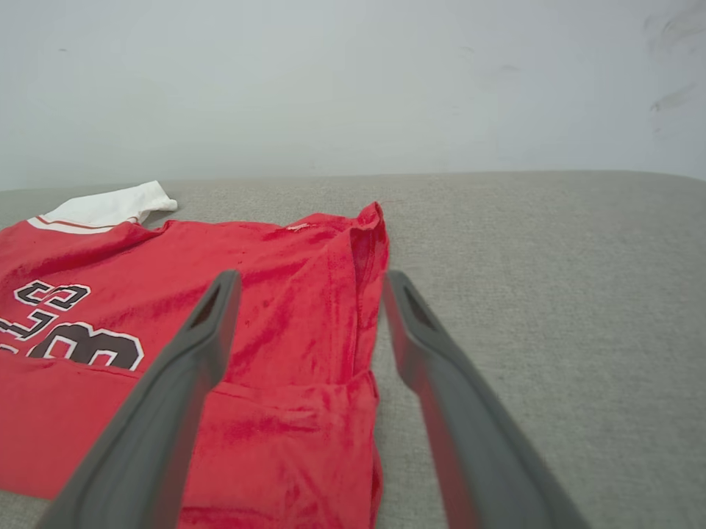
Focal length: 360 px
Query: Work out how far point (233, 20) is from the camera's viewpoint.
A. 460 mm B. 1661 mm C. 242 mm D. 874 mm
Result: A
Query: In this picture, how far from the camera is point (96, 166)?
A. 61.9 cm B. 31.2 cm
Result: A
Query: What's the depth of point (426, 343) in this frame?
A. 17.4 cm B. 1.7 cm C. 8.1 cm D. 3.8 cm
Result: C
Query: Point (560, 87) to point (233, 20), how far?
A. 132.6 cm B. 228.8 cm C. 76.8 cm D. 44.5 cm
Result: D
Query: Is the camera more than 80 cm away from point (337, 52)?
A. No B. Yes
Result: A
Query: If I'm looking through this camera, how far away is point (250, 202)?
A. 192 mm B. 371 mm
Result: B
